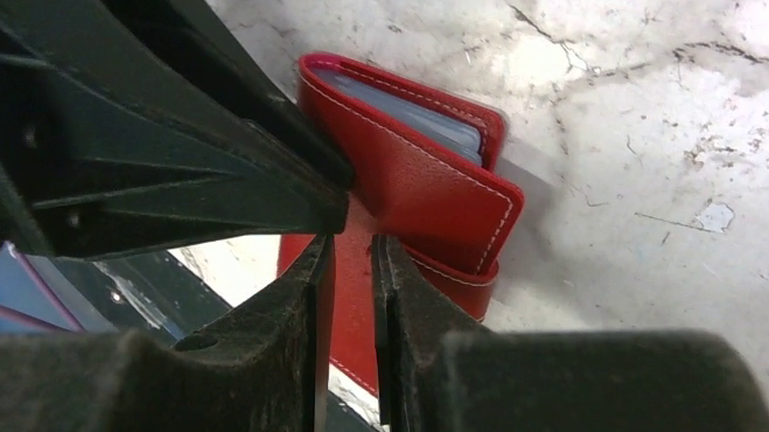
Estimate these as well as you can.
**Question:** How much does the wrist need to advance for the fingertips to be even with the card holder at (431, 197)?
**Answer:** Around 0.6 cm.

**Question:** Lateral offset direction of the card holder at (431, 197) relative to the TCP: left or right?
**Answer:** Right.

